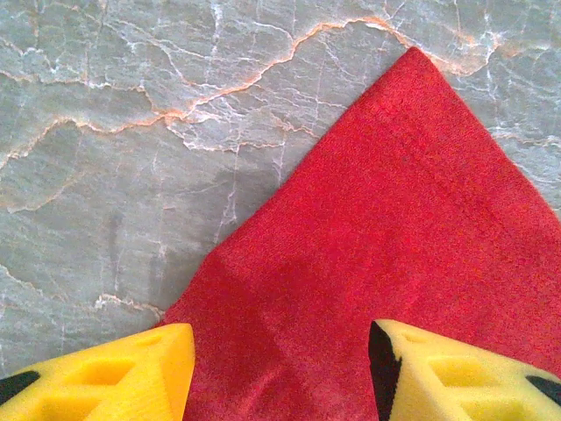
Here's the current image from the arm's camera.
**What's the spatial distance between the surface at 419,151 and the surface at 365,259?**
From the surface at 419,151 to the surface at 365,259 it is 4 centimetres.

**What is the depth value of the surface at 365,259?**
The distance from the camera to the surface at 365,259 is 12 centimetres.

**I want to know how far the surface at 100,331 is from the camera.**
Measured from the camera, the surface at 100,331 is 12 centimetres away.

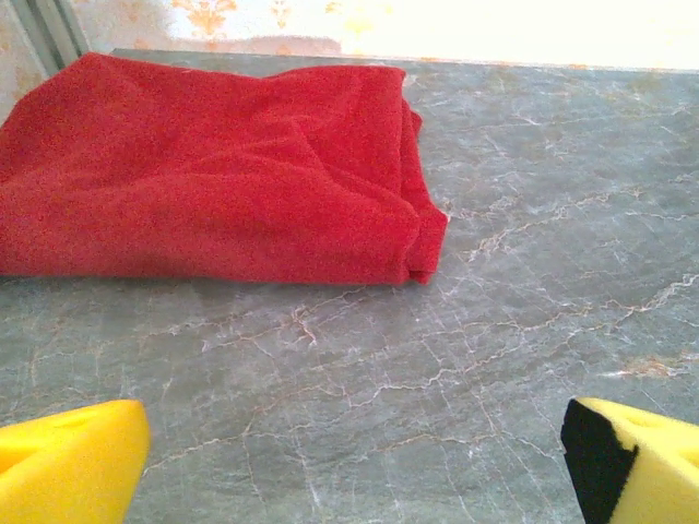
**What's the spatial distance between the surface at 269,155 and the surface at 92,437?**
From the surface at 269,155 to the surface at 92,437 it is 17 centimetres.

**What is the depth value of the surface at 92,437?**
The distance from the camera to the surface at 92,437 is 8 centimetres.

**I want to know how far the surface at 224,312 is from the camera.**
Measured from the camera, the surface at 224,312 is 20 centimetres away.

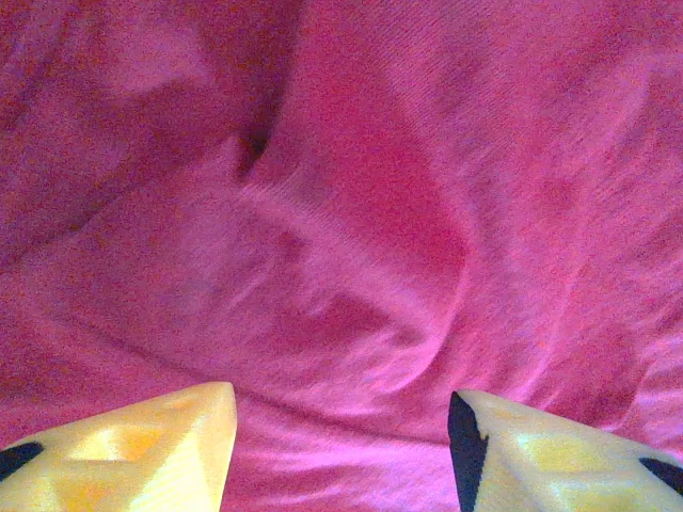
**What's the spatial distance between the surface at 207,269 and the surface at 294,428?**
From the surface at 207,269 to the surface at 294,428 it is 7 centimetres.

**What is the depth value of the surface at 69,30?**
The distance from the camera to the surface at 69,30 is 9 centimetres.

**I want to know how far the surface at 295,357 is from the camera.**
Measured from the camera, the surface at 295,357 is 14 centimetres away.

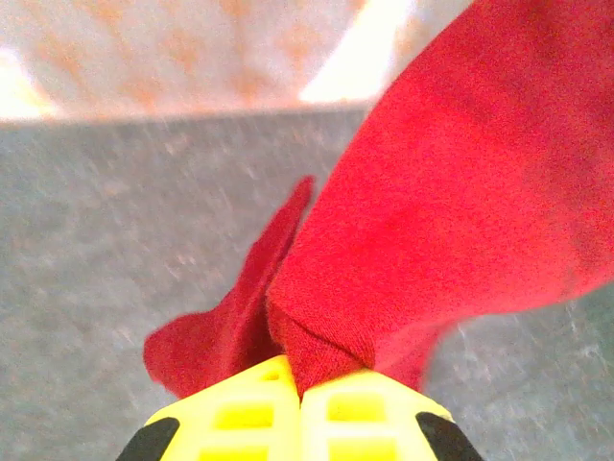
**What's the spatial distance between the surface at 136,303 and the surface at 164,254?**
From the surface at 136,303 to the surface at 164,254 it is 7 centimetres.

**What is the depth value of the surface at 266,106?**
The distance from the camera to the surface at 266,106 is 55 centimetres.

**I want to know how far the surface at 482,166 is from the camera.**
Measured from the camera, the surface at 482,166 is 17 centimetres away.

